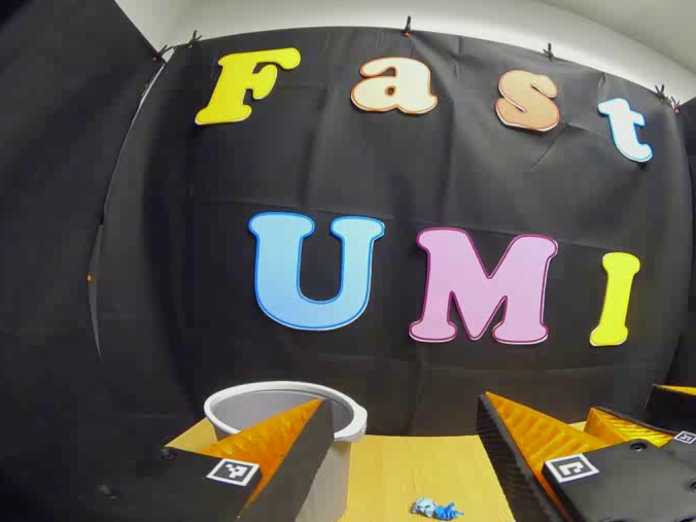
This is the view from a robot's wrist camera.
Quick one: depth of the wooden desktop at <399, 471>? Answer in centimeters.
53.4
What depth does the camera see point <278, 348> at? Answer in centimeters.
73.5
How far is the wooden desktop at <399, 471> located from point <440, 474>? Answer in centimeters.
8.2
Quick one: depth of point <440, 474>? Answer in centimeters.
50.9
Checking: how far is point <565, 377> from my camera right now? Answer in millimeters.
652
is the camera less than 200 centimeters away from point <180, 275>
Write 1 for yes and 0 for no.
1
